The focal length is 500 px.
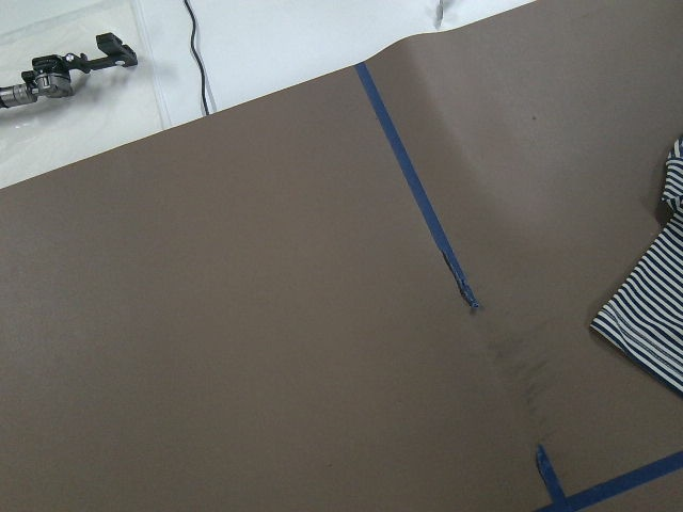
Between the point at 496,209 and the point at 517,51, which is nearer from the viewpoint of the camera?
the point at 496,209

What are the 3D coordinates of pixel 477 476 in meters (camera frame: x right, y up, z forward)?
(0.096, -0.154, 0.352)

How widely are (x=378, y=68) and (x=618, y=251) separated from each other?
0.262 metres

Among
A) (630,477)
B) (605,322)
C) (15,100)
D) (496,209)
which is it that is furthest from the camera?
(15,100)

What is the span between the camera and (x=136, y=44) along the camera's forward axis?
24.36 inches

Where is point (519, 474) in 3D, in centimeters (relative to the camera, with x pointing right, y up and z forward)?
(12.5, -15.2, 35.0)

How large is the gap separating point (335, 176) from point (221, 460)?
0.246m

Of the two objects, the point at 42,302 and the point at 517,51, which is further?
the point at 517,51

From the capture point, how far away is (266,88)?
0.584 m

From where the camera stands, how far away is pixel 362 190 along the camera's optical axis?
1.404 ft

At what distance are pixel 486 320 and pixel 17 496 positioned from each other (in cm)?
38.1

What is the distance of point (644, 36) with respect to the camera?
45.4 cm

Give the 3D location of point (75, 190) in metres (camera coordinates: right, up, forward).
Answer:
(-0.242, 0.062, 0.451)

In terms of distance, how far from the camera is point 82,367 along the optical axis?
15.73 inches

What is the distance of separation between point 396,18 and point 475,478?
51.7 cm

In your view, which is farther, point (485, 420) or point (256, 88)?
point (256, 88)

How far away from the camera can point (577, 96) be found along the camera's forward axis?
0.440 metres

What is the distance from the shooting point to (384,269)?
0.404 m

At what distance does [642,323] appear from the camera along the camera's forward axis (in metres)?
0.375

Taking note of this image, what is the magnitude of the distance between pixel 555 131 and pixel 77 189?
42.9 centimetres

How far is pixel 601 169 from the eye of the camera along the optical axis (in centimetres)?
41.7

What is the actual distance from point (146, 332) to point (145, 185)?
0.134 m

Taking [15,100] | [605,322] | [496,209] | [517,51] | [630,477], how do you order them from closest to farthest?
[630,477], [605,322], [496,209], [517,51], [15,100]
